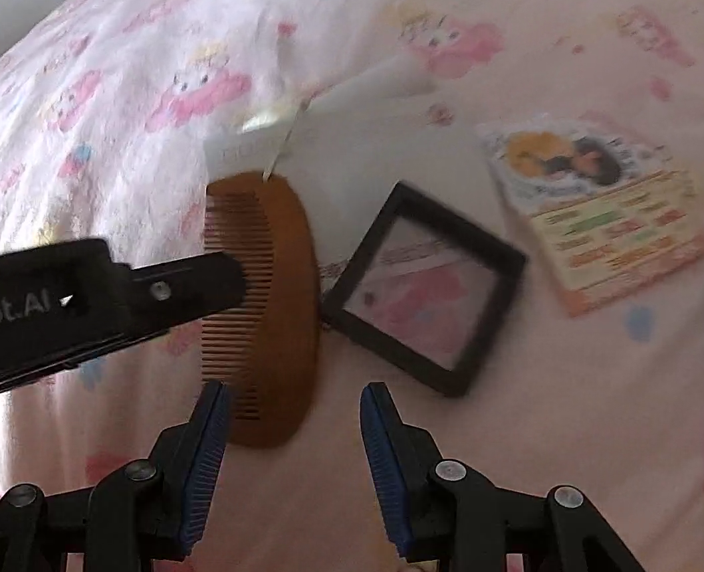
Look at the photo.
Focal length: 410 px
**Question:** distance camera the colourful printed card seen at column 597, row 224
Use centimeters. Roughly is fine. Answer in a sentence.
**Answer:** Relative to the camera, the colourful printed card seen at column 597, row 224 sits at a depth of 18 centimeters.

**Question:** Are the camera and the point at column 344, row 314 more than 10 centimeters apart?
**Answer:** yes

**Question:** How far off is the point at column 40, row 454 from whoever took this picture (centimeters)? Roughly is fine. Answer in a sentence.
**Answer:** The point at column 40, row 454 appears at a camera distance of 17 centimeters.

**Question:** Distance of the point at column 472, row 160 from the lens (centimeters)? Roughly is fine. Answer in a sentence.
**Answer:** Measured from the camera, the point at column 472, row 160 is 20 centimeters away.

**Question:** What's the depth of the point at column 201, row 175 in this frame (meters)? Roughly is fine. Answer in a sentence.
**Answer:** The z-distance from the camera to the point at column 201, row 175 is 0.22 meters.

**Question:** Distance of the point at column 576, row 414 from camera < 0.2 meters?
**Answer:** yes

